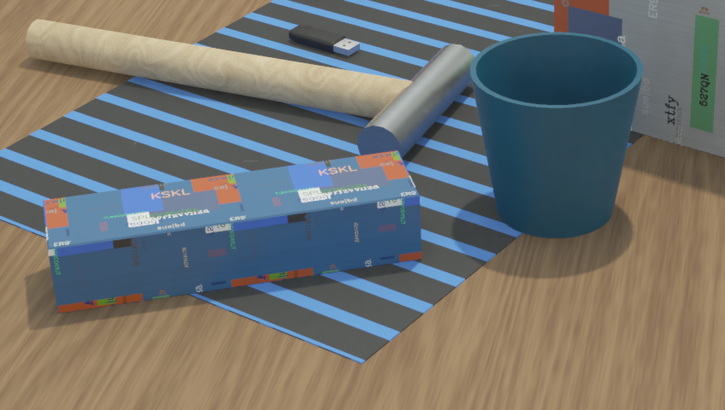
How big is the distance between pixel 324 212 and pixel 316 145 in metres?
0.14

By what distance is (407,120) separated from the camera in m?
0.98

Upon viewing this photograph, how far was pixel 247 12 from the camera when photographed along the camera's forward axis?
3.840 feet

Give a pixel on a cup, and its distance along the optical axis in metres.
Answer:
[556, 144], 0.868 metres

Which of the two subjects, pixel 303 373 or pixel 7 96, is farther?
pixel 7 96

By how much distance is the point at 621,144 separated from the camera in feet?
2.91

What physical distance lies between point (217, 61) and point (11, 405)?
311mm

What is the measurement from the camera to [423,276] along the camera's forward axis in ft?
2.89

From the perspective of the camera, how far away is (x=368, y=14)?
3.796ft

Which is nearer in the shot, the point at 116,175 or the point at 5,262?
the point at 5,262

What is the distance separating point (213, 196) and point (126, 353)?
95 mm

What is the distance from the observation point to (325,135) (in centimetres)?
101.5

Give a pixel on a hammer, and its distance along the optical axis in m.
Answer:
[271, 78], 1.037 m

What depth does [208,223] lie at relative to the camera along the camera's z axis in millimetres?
861

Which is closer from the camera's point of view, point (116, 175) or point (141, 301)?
point (141, 301)

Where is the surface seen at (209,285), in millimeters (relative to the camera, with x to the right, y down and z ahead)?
(-76, 40, 876)

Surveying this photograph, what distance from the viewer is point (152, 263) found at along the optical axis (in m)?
0.86

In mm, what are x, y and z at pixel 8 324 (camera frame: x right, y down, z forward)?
(-172, 58, 863)

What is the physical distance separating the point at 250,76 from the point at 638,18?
0.23m
